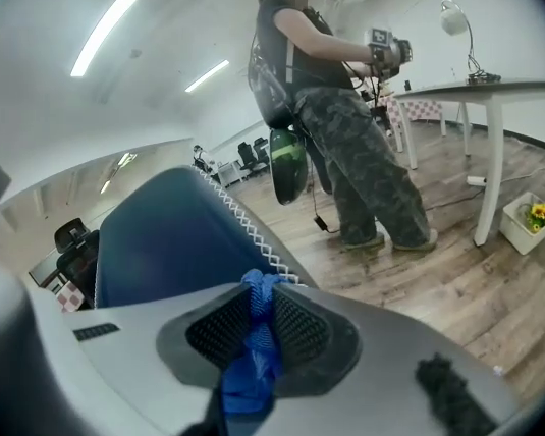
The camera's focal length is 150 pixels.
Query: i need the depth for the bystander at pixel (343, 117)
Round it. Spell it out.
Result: Forty-six centimetres
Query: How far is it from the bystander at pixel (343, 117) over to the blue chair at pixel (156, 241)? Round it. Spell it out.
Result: Sixty-four centimetres
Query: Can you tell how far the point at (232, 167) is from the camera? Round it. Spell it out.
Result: Four hundred eighty centimetres
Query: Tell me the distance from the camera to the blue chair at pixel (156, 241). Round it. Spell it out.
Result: Seventeen centimetres
